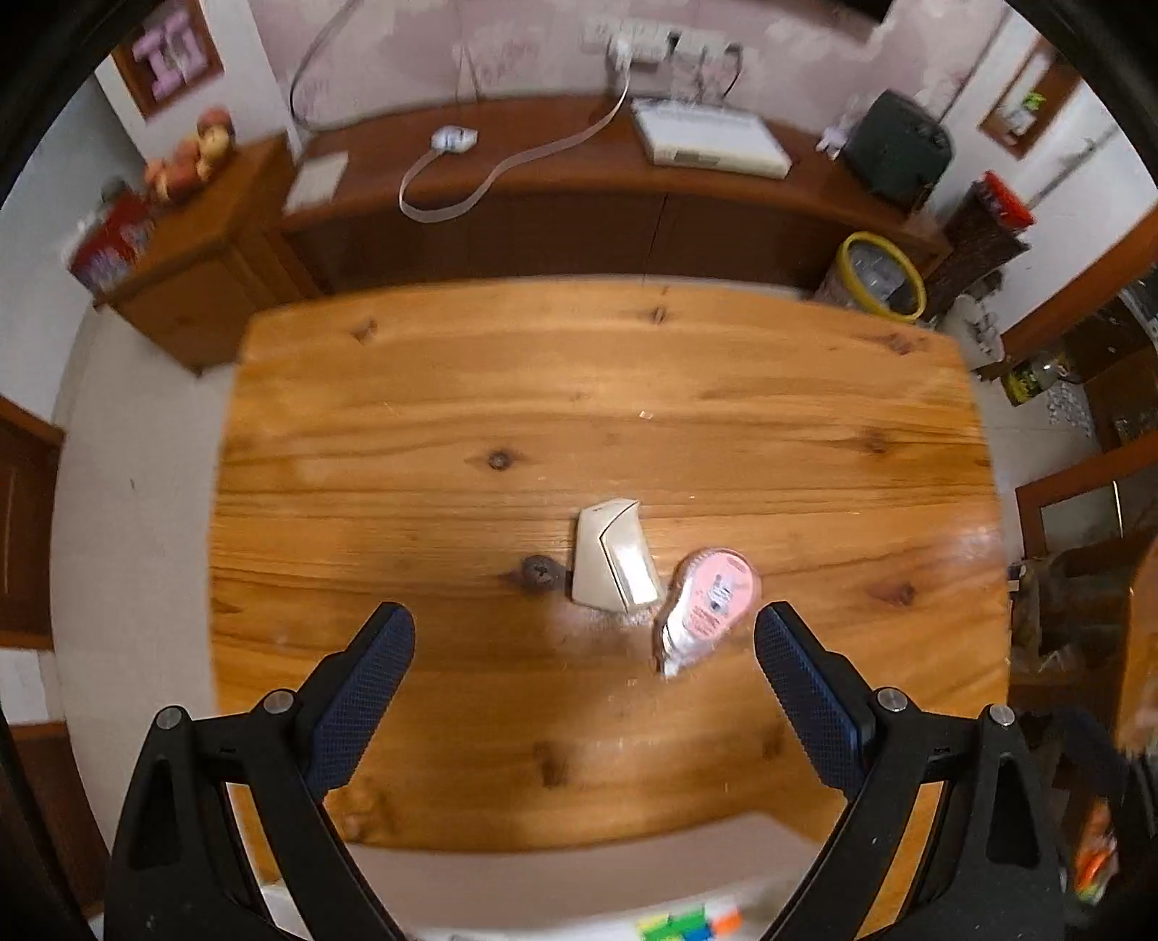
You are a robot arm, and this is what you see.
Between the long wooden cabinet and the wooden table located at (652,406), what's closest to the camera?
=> wooden table
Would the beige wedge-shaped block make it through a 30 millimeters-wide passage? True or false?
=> false
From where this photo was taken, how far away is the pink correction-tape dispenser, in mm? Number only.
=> 224
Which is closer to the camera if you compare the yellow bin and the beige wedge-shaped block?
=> beige wedge-shaped block
